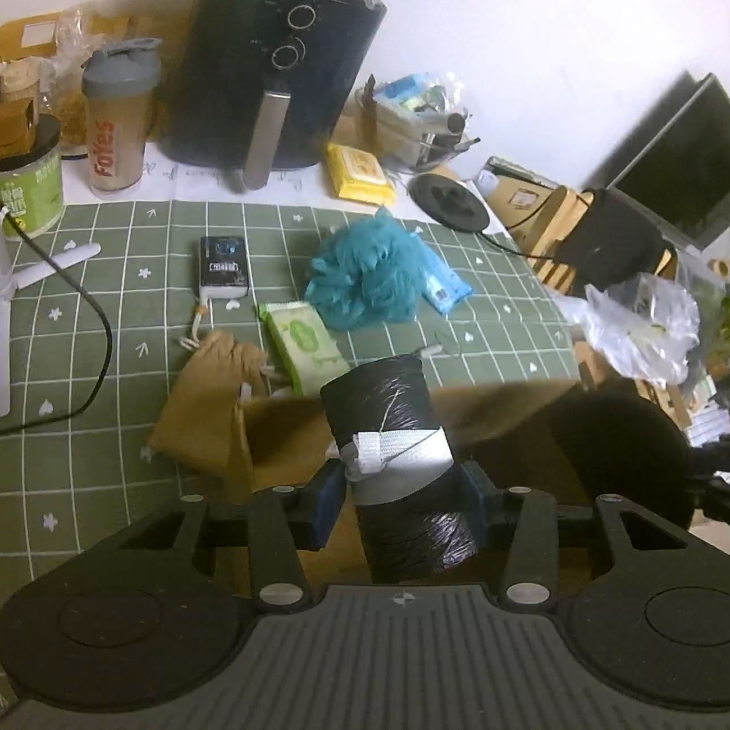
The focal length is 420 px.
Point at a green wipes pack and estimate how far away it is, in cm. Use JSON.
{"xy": [305, 342], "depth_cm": 39.4}
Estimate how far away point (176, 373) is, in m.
0.344
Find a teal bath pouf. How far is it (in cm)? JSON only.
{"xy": [367, 274], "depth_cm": 40.9}
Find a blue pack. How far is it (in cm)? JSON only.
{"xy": [443, 283], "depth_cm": 55.9}
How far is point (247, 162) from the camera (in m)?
0.440
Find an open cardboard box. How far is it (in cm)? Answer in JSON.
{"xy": [497, 416], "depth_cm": 32.6}
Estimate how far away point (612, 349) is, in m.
0.773
